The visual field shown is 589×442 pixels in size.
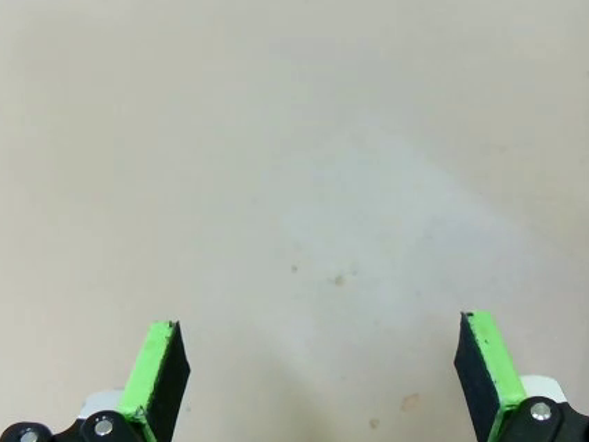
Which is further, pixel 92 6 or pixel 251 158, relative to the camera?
pixel 92 6

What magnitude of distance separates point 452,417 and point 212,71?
0.261 metres

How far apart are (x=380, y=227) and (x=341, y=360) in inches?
3.05

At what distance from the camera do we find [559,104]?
28.0 centimetres

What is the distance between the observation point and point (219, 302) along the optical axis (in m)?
0.289

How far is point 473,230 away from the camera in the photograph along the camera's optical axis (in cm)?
27.3

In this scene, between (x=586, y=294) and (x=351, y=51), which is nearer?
(x=586, y=294)

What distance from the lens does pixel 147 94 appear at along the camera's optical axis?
0.330 meters

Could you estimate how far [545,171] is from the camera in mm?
273

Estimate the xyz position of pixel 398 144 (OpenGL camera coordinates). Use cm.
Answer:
(6.1, 4.5, -29.2)

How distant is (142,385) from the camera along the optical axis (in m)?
0.108

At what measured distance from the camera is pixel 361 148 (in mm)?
295

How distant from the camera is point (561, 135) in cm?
27.5

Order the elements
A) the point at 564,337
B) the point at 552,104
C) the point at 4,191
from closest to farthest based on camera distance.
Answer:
the point at 564,337, the point at 552,104, the point at 4,191

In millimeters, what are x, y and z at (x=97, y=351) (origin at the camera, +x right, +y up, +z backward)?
(-124, -83, -295)

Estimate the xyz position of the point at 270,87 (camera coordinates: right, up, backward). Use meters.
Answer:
(-0.015, 0.085, -0.314)

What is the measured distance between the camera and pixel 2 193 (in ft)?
1.100

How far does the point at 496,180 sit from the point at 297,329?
0.143 m

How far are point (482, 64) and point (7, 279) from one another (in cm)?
35.4

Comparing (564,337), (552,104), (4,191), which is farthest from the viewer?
(4,191)

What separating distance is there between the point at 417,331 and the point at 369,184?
0.289 ft

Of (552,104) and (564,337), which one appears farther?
(552,104)

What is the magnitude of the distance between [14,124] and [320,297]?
27.0 cm
